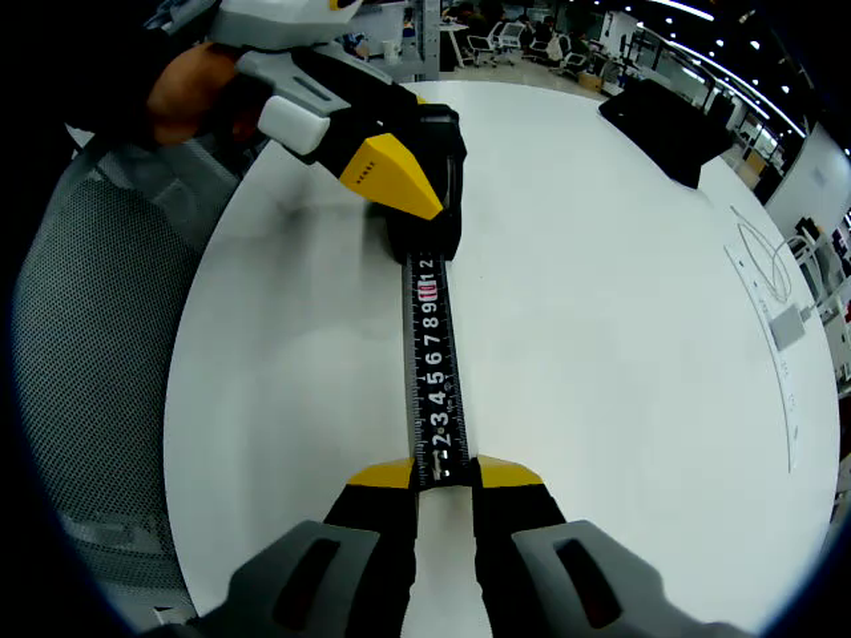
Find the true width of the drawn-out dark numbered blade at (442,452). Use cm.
2.1cm
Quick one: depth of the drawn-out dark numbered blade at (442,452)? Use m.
0.112m
